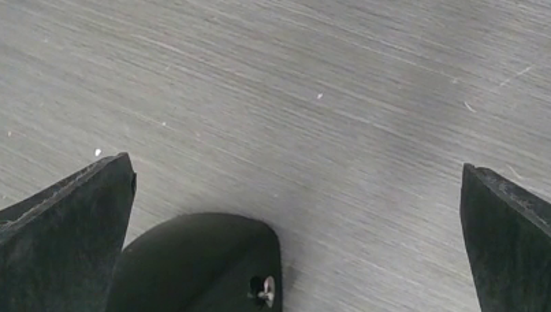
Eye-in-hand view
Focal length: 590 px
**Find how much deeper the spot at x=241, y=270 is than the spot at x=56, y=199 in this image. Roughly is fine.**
24 cm

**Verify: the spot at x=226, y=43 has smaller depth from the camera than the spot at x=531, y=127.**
no

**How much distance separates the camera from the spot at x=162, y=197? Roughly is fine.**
43 cm

